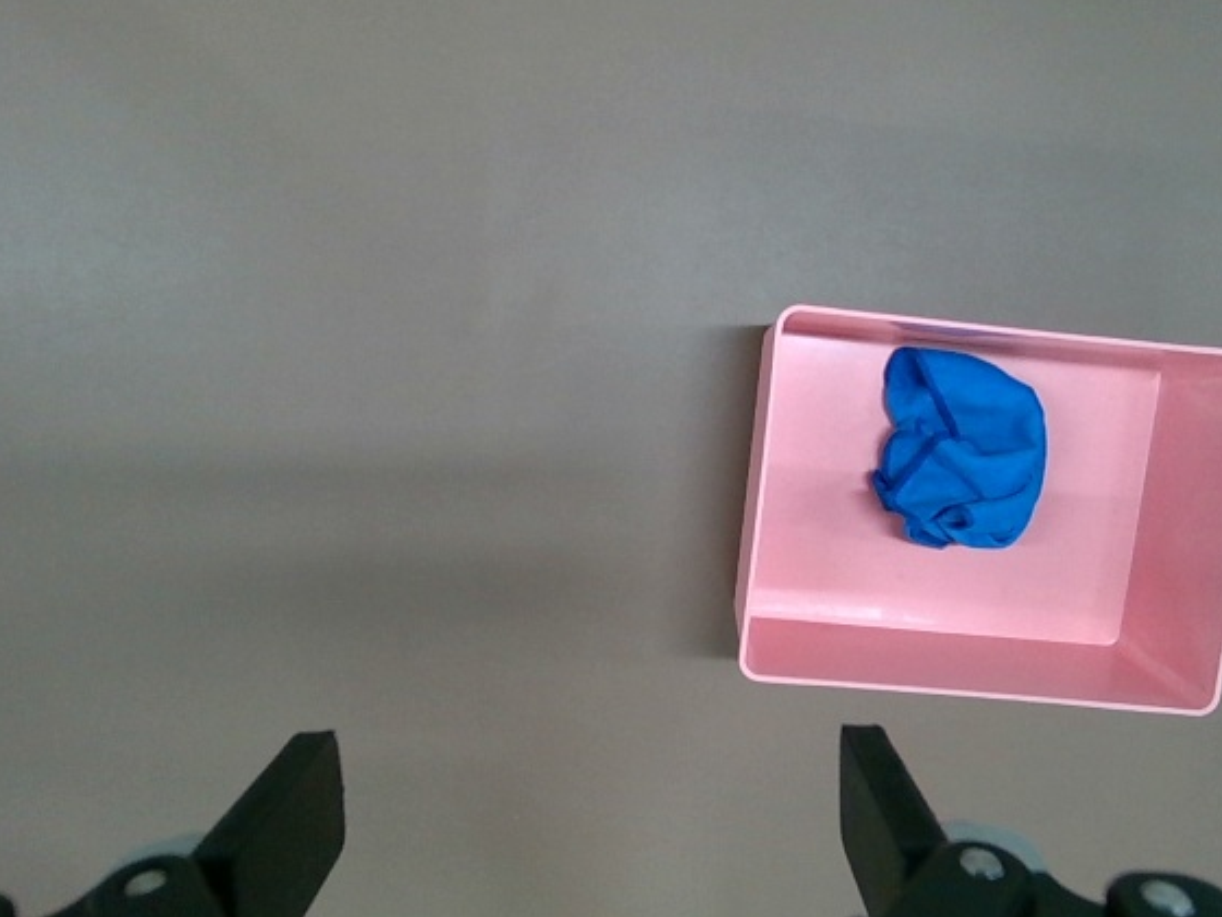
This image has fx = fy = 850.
From the image, the width of the blue cloth is estimated at 4.2 inches.
The blue cloth sits 23.2 inches from the camera.
Relative to the camera, the pink bin sits at a depth of 25.7 inches.
